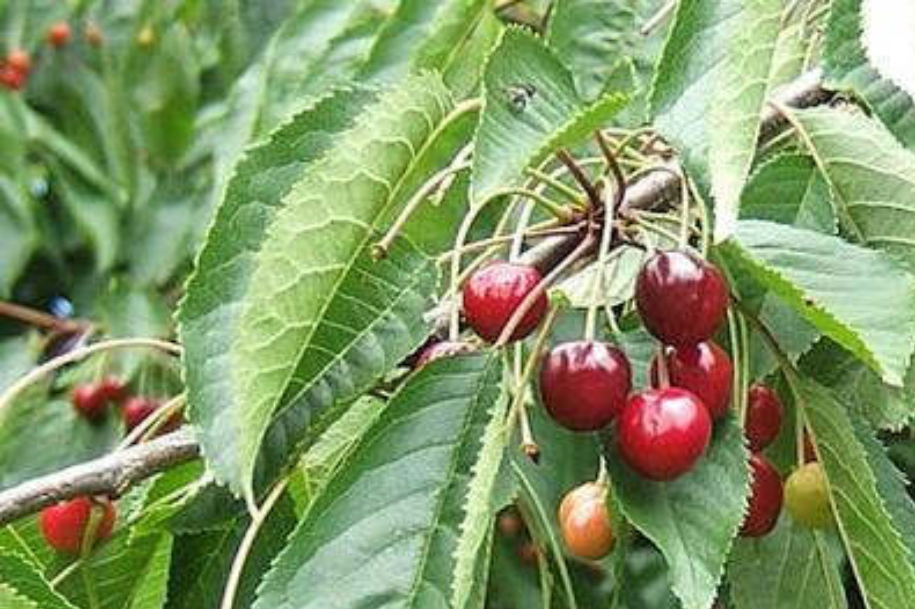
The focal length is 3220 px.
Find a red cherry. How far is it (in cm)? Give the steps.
Position in the image: (663, 431)
Endpoints: (628, 464), (698, 399)
Size in pixels = √((698 − 628)² + (464 − 399)²) = 96 px
Real size ≈ 2.0 cm
Depth = focal length × real size / size in pixels = 3220 × 2.0 / 96 = 67.1 cm
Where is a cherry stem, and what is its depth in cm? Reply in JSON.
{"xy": [237, 573], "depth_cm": 68.3}
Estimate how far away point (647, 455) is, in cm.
66.6
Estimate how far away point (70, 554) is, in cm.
78.3
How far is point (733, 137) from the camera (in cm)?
66.3
